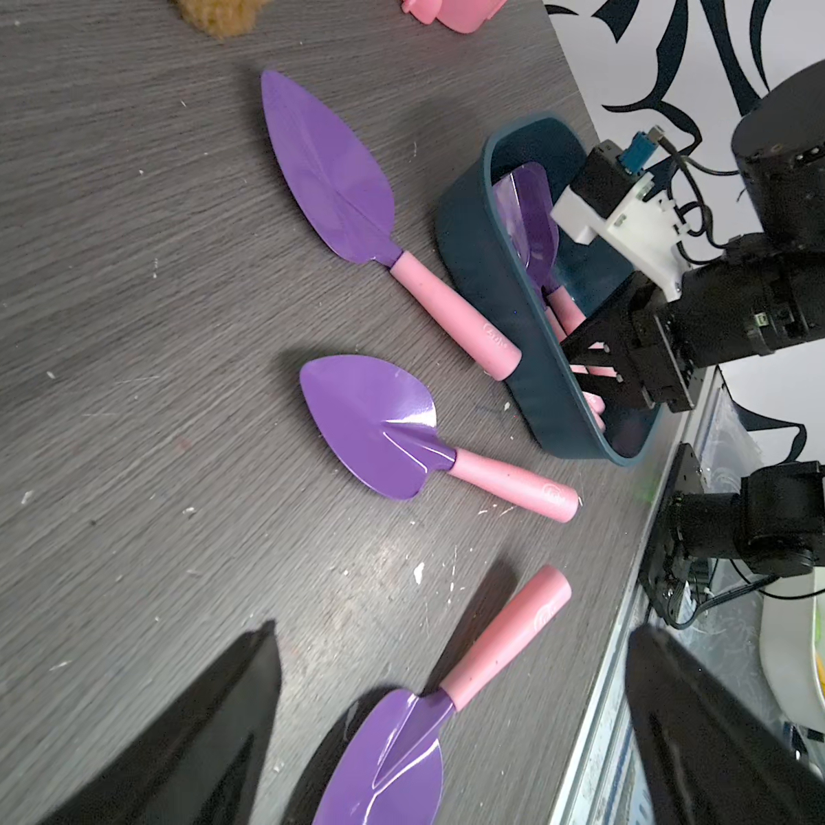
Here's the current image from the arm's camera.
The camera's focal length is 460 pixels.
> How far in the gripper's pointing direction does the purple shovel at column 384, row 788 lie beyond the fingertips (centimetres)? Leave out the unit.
6.1
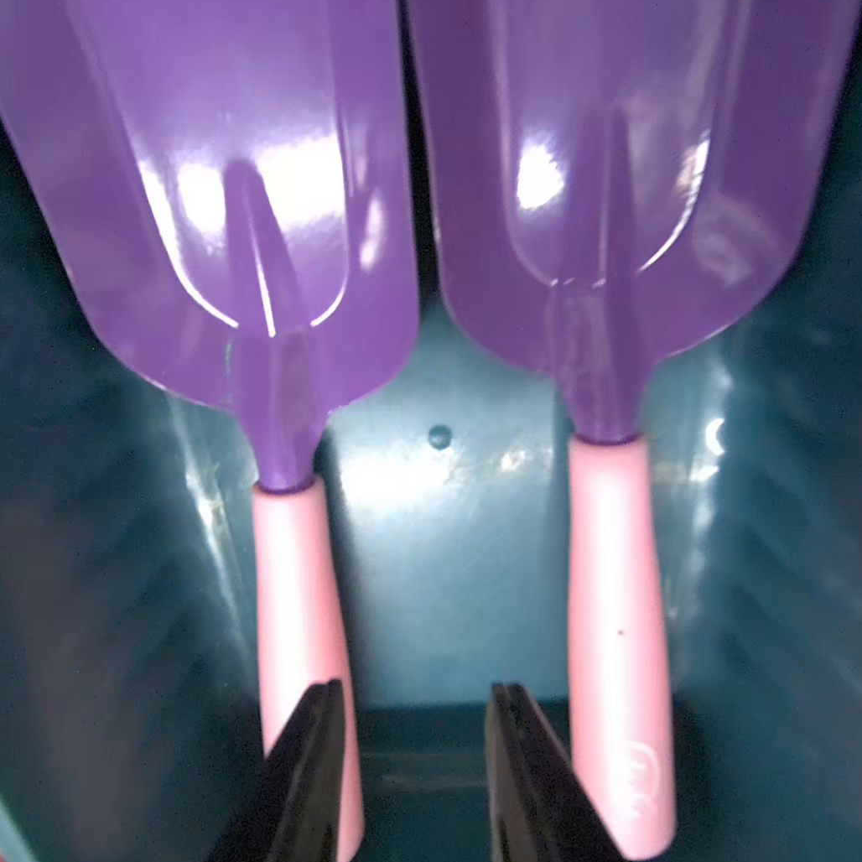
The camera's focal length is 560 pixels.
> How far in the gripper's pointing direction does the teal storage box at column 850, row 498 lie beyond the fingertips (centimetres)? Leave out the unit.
2.9
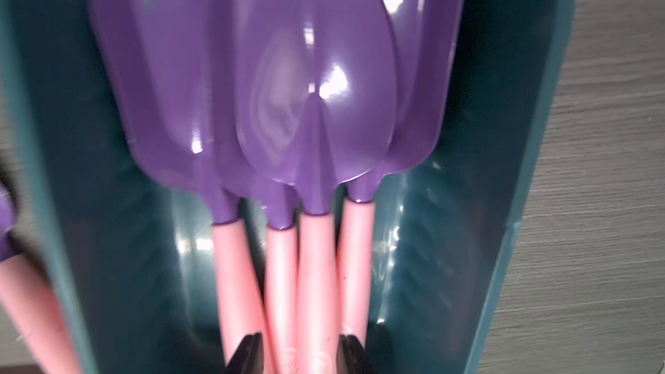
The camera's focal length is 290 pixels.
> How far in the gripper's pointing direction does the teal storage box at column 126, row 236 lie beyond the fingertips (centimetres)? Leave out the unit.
4.7
